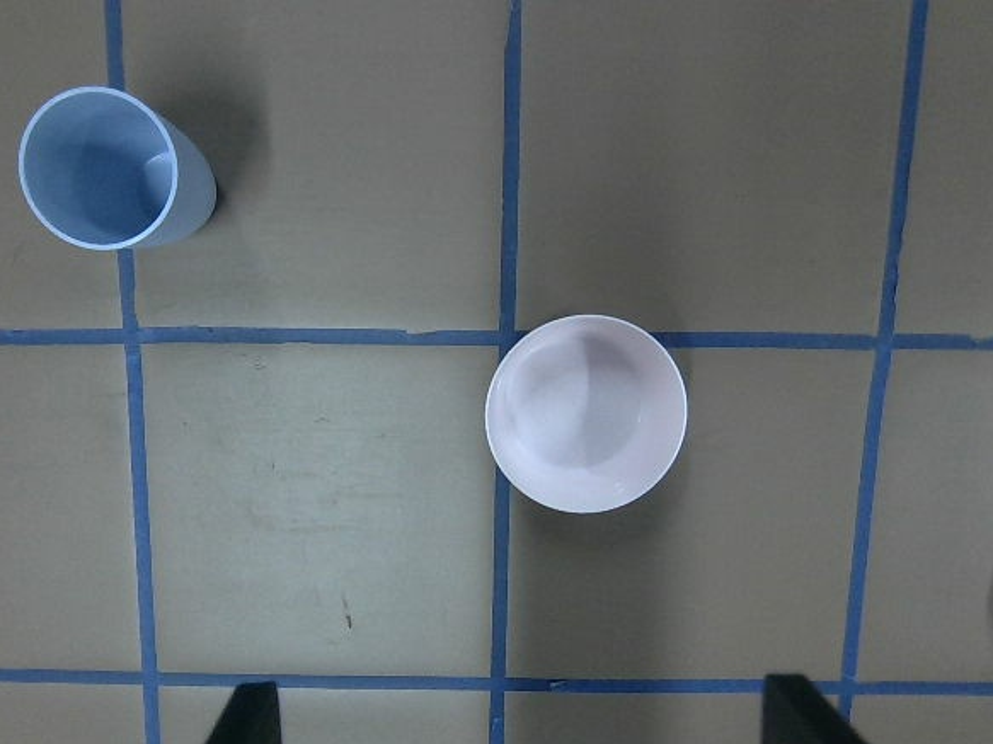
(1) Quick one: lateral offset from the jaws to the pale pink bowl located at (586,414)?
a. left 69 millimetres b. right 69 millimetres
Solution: b.
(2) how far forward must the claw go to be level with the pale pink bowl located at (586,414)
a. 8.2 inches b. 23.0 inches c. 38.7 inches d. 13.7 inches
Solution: d.
